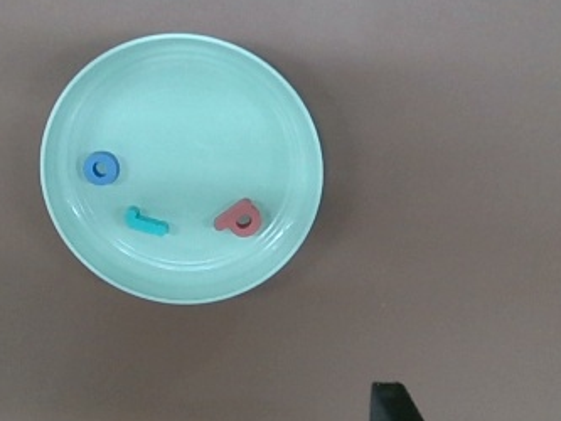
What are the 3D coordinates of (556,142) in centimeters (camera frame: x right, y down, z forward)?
(19.8, -5.0, 48.5)

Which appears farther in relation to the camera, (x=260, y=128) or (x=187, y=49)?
(x=260, y=128)

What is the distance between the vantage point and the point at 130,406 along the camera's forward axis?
0.547 meters

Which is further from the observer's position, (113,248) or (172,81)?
(113,248)

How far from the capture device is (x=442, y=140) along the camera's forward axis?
48.0 cm

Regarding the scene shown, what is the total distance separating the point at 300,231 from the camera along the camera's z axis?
473mm

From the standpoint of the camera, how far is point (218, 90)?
17.80 inches

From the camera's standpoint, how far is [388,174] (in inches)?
19.18

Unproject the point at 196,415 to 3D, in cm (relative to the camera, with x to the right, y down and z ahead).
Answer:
(-7.1, 16.8, 55.3)

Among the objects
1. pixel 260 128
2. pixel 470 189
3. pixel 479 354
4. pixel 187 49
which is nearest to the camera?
pixel 187 49

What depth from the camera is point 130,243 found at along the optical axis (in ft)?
1.600

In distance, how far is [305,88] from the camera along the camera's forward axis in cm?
46.1

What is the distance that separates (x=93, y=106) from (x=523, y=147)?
0.309 meters

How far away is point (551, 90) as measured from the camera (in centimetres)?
47.1

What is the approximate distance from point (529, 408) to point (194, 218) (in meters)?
0.317

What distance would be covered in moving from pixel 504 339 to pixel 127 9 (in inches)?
15.11

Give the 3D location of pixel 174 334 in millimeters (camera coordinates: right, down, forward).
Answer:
(-85, 98, 525)

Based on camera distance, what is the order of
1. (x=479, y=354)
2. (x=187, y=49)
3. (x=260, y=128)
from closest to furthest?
(x=187, y=49)
(x=260, y=128)
(x=479, y=354)

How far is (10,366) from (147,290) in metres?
0.145

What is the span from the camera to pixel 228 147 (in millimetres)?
469

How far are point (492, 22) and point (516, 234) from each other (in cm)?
16.0

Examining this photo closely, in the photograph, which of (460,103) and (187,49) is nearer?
(187,49)

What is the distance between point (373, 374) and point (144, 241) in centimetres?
21.4
